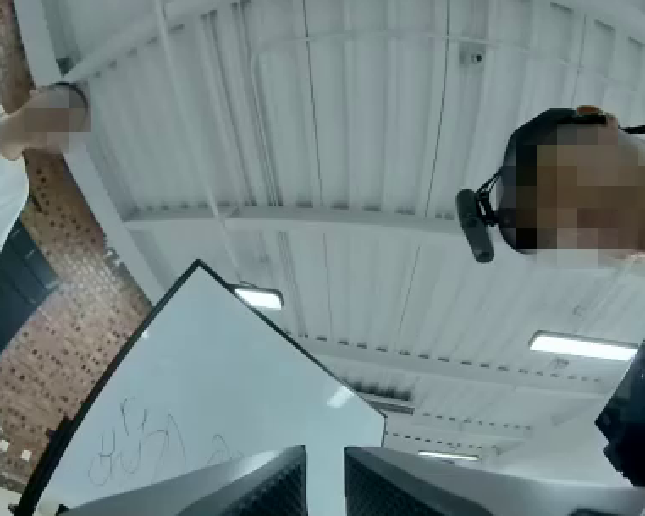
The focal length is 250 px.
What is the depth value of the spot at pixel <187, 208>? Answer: approximately 7.5 feet
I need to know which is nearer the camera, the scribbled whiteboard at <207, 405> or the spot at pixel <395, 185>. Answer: the scribbled whiteboard at <207, 405>
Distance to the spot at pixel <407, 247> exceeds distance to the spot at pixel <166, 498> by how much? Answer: approximately 6.2 feet
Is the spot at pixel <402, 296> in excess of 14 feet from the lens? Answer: nope
